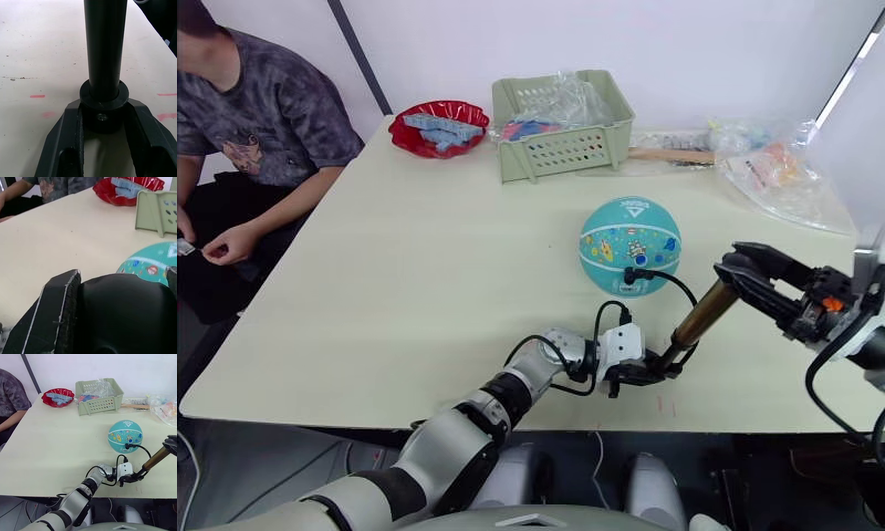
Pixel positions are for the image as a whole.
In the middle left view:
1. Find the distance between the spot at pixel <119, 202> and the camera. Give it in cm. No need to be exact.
78
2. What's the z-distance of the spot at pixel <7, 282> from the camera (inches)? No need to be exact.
22
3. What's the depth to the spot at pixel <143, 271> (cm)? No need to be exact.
28
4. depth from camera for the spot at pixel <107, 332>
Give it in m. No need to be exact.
0.07
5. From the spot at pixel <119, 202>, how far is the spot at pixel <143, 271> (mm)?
541
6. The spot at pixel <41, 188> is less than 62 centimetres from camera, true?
No.
